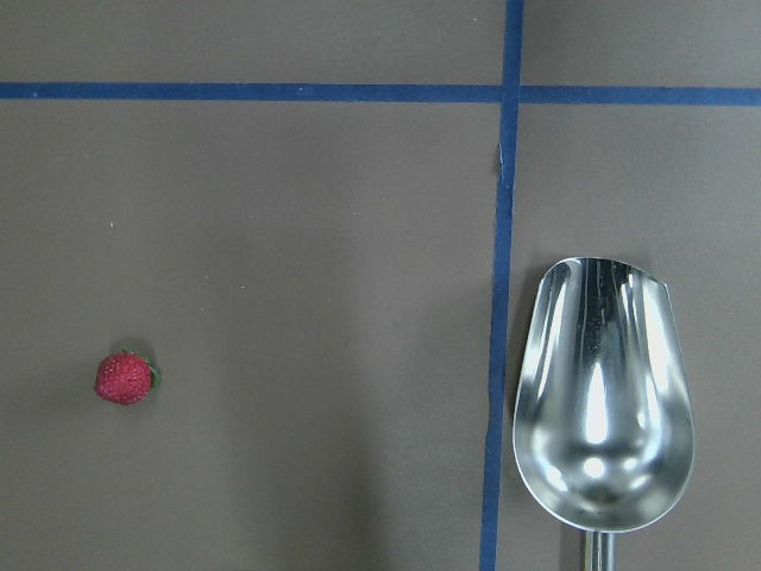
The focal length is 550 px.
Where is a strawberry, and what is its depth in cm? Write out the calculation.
Location: (127, 375)
Opposite edges: (104, 359), (143, 397)
Size in the image = √((143 − 104)² + (397 − 359)²) = 54 px
True size ≈ 3.3 cm
Depth = focal length × true size / size in the image = 550 × 3.3 / 54 = 33.6 cm
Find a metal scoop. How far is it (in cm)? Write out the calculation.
Location: (603, 433)
Opposite edges: (515, 414), (691, 414)
Size in the image = 691 − 515 = 176 px
True size ≈ 9.8 cm
Depth = focal length × true size / size in the image = 550 × 9.8 / 176 = 30.6 cm
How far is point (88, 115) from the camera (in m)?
0.335
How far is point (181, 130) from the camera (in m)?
0.333
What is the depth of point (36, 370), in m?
0.353
